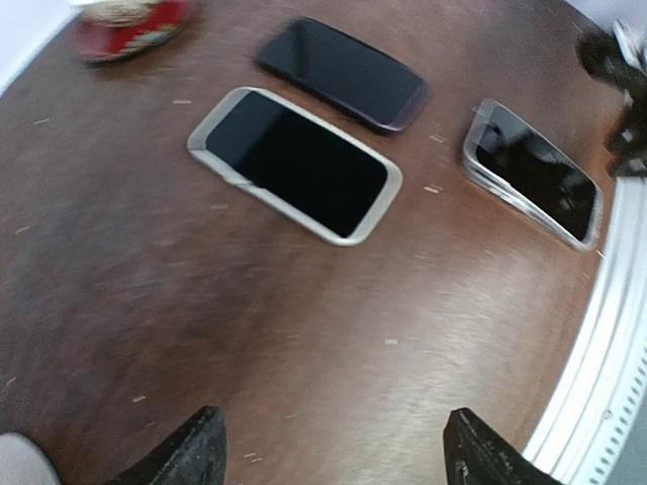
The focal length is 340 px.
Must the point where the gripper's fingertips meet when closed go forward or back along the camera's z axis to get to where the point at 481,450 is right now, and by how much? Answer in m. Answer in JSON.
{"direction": "back", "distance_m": 0.025}

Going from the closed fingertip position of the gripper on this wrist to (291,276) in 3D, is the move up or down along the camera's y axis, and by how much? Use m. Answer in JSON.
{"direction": "up", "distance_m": 0.036}

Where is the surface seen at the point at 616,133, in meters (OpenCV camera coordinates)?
(0.251, -0.105, 0.216)

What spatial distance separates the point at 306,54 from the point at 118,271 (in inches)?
9.62

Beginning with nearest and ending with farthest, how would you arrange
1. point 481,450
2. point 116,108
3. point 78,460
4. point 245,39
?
point 481,450
point 78,460
point 116,108
point 245,39

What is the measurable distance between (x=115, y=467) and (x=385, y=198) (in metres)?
0.305

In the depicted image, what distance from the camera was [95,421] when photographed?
205 mm

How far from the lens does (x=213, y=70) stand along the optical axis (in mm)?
274

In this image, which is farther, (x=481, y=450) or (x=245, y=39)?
(x=245, y=39)

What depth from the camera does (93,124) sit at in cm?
25.7

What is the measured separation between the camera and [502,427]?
0.737 feet

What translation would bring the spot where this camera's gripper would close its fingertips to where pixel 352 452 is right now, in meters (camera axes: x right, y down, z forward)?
(0.013, 0.090, 0.123)

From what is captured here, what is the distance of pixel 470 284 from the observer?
24.7 cm

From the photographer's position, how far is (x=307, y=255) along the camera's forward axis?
0.244 meters

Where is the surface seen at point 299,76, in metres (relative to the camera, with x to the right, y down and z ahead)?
(-0.028, -0.152, 0.265)

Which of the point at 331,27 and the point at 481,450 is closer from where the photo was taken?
the point at 481,450

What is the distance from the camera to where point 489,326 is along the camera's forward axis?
241 mm

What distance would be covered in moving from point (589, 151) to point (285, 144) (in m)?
0.319

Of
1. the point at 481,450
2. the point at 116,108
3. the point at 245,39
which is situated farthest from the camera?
the point at 245,39

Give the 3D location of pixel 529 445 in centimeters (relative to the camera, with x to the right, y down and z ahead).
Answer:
(16.5, 16.1, 22.2)

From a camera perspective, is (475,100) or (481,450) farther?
(475,100)

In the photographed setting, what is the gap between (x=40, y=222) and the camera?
0.234m

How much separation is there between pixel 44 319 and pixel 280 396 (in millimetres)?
216

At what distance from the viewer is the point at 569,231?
0.255 m

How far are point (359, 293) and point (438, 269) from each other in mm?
63

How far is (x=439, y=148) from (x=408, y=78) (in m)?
0.070

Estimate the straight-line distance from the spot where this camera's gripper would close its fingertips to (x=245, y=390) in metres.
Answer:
0.149
